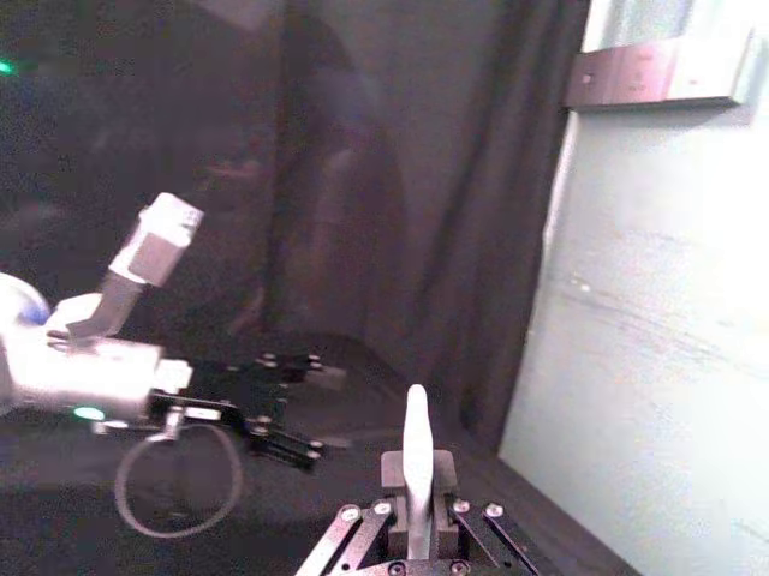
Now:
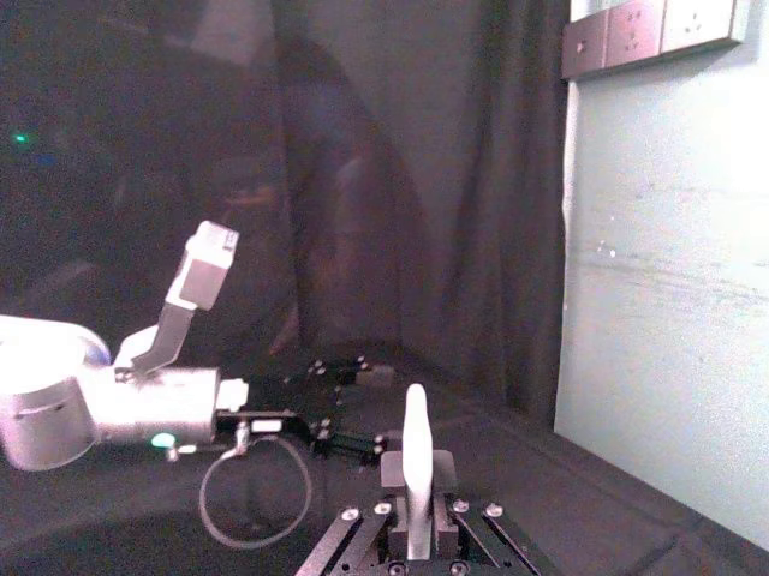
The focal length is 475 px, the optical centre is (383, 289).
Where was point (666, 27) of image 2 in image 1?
[674, 75]
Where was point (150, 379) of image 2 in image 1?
[85, 348]
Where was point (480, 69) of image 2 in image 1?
[487, 81]
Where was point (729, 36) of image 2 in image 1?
[731, 96]
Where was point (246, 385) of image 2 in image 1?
[190, 368]
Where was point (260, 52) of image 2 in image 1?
[267, 23]
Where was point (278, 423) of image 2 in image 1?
[215, 412]
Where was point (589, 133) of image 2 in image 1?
[583, 165]
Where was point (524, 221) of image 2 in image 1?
[505, 241]
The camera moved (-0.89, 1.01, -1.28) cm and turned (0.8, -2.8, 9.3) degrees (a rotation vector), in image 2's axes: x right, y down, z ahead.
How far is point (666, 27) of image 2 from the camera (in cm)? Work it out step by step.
Same point in image 1: (674, 75)
Lens distortion: small
Corrected for the turn = (674, 75) rotated by (-0.8, 2.8, -9.3) degrees = (665, 30)
Shift in y = 30 - 27 = 3 px, too small to triangulate
Depth by eye ≈ 66.0 cm
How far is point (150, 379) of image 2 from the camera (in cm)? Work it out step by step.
Same point in image 1: (85, 348)
Lens distortion: small
Corrected for the turn = (85, 348) rotated by (-0.8, 2.8, -9.3) degrees = (129, 397)
Shift in x = 129 - 150 = -21 px
Pixels from centre = 129 - 383 = -254 px
Depth = (focal length * move right - pixels from centre * move ahead) / shift = (475 * (-0.89) - (-254) * (-1.28)) / (-21) = (-422.75 - 325.12) / (-21) = -747.87 / (-21) = 35.6 cm
